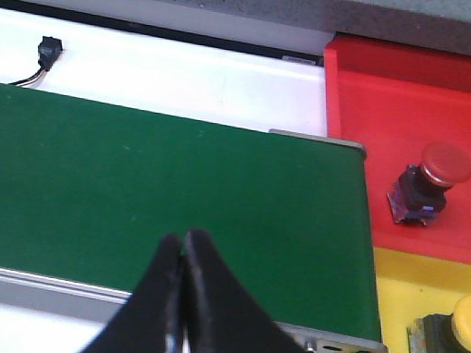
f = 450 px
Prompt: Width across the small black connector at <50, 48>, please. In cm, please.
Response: 2.2

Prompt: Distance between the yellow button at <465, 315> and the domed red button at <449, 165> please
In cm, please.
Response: 11.7

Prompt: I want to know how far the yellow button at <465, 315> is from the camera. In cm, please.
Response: 28.3

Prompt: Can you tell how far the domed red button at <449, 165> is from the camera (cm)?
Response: 35.2

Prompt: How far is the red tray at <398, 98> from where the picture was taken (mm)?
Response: 503

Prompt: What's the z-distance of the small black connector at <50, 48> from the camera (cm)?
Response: 49.0

